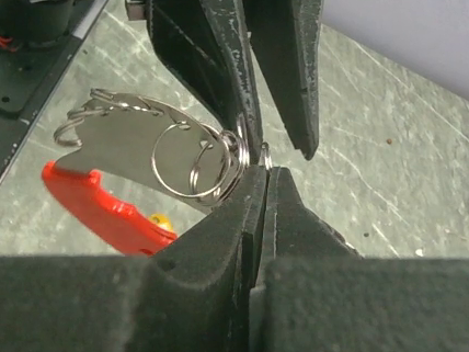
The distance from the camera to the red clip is 16.8 centimeters.
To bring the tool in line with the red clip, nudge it left.
